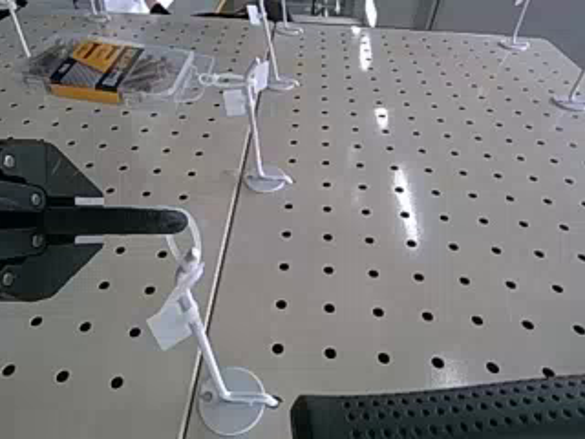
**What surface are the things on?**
They are on a pale board covered in rows of small dark holes.

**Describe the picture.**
A black gripper reaches toward a white stand with a tag on a pale perforated board, with more white stands and a clear plastic case further back.

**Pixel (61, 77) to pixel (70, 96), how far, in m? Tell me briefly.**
The 3D distance between pixel (61, 77) and pixel (70, 96) comes to 0.012 metres.

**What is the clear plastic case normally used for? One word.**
Storage

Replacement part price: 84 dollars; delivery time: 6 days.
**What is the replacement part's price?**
The replacement part costs 84 dollars.

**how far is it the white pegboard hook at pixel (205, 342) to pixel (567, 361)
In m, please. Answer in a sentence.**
A straight line from the white pegboard hook at pixel (205, 342) to pixel (567, 361) would be 0.199 metres long.

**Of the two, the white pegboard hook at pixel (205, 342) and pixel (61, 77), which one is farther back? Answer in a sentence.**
For the white pegboard hook at pixel (205, 342) versus pixel (61, 77), the deeper object is pixel (61, 77).

